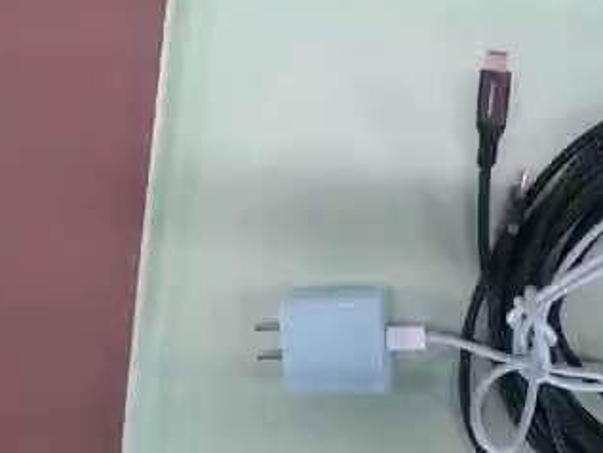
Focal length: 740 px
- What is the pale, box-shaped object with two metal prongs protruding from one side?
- It is a plug-in power adapter for charging devices.
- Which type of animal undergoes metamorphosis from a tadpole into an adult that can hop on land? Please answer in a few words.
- A frog or toad
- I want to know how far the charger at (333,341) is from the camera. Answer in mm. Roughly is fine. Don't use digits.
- three hundred fourteen millimetres
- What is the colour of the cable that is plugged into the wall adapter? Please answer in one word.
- White
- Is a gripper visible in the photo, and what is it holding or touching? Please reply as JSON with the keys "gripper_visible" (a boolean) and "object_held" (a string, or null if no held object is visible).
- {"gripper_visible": false, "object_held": null}
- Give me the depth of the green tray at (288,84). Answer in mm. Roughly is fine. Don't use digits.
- three hundred twenty millimetres
